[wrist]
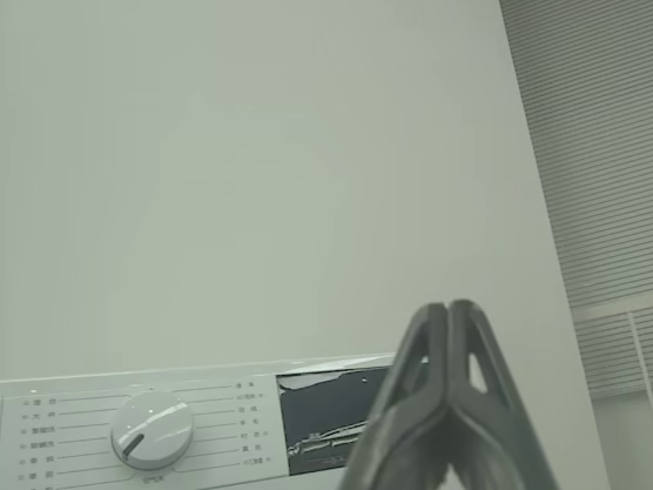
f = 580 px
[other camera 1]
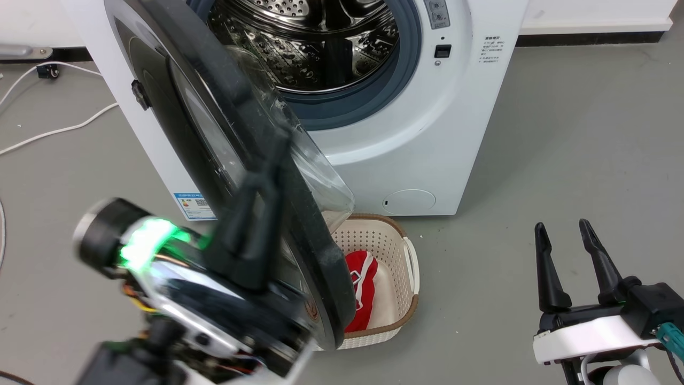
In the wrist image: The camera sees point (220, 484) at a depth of four hundred fifty-two millimetres.
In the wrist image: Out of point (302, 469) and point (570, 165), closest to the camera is point (302, 469).
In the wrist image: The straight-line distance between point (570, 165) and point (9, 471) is one thousand seven hundred sixty-nine millimetres.
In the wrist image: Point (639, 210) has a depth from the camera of one thousand six hundred eighty millimetres.
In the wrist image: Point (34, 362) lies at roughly four hundred eighty-one millimetres from the camera.
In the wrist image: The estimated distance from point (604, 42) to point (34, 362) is one thousand eight hundred ninety-five millimetres.
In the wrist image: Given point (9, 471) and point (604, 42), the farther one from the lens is point (604, 42).
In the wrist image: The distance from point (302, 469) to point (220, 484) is sixty-two millimetres.
